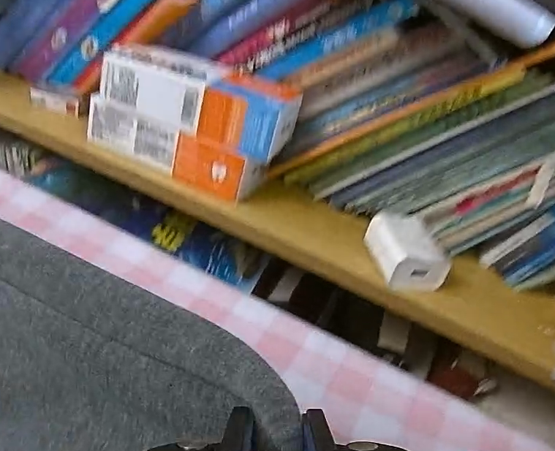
[request] Check which of the point at (276, 359) and the point at (35, 146) is farther from the camera.
[reply] the point at (35, 146)
[request] ok so the point at (305, 274) and the point at (277, 177), which one is further away from the camera in this shot
[reply] the point at (305, 274)
[request] Tell me the distance between the point at (34, 55) and the point at (134, 341). No need to be exact.
[reply] 17 inches
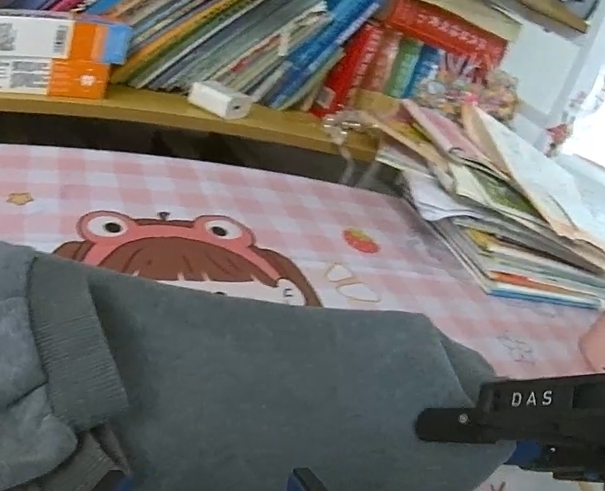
[request] Check which of the point at (195, 67) and the point at (510, 44) is farther from the camera.
[reply] the point at (510, 44)
[request] ok so the point at (255, 20) and the point at (94, 202), which one is further away from the camera in this shot
[reply] the point at (255, 20)
[request] Tell me the distance between the point at (510, 44) and the point at (195, 67). No need to be exact.
[reply] 19 inches
